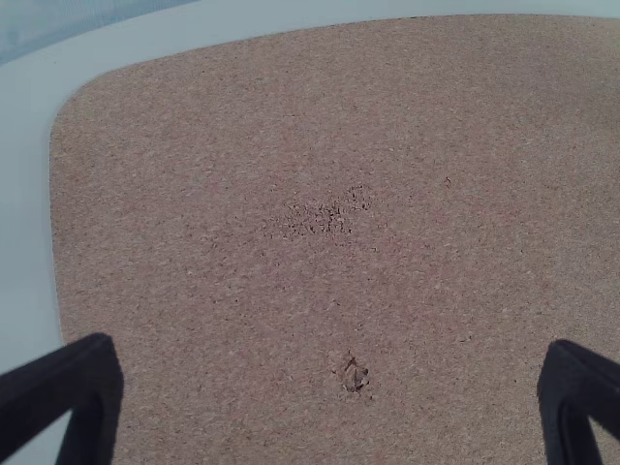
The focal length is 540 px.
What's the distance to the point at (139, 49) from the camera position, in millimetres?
About 273 millimetres.
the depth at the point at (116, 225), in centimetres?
About 22.7 centimetres.
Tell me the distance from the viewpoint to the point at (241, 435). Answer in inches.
About 7.7 inches.
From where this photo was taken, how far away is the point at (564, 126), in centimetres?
About 27.3 centimetres.
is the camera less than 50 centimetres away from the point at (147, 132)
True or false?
True.
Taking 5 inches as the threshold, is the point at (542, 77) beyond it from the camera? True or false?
True.
